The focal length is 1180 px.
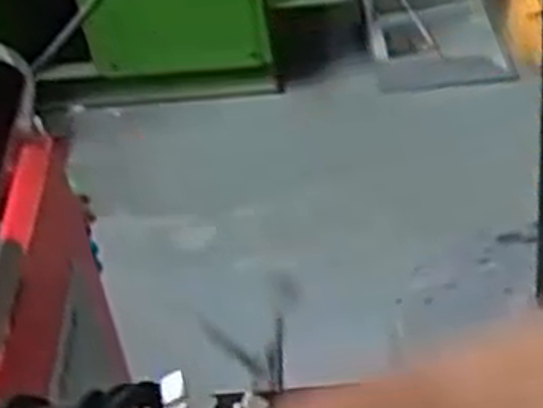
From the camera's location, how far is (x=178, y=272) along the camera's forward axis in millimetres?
1934

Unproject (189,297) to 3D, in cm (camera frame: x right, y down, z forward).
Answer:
(-13.5, 15.6, 196.5)

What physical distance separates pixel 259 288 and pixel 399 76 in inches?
21.26

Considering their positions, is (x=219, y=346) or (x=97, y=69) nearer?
(x=219, y=346)

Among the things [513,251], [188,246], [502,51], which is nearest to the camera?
[513,251]

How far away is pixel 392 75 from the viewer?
2.183 m

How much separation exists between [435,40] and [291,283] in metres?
0.742

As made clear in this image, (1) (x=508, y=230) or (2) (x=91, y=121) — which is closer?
(1) (x=508, y=230)

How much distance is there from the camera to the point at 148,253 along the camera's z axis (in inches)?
76.50

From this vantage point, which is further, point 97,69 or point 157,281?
point 97,69

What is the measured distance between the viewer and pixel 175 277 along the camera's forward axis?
1.941 metres

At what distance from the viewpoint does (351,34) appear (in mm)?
2272

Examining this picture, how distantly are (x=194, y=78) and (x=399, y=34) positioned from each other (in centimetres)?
41.8

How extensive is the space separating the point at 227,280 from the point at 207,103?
1.778ft

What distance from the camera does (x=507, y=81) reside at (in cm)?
219.7

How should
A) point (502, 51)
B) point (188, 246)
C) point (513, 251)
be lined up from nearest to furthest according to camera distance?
point (513, 251), point (188, 246), point (502, 51)

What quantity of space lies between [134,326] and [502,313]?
709 mm

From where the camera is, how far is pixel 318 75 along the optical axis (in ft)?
7.416

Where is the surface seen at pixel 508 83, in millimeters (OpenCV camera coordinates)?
(446, -227, 2201)

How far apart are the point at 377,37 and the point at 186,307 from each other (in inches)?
26.16

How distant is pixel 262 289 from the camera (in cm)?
190.7

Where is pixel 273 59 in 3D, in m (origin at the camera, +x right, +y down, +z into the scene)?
(0.005, -0.276, 2.277)

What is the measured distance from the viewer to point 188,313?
1980 mm
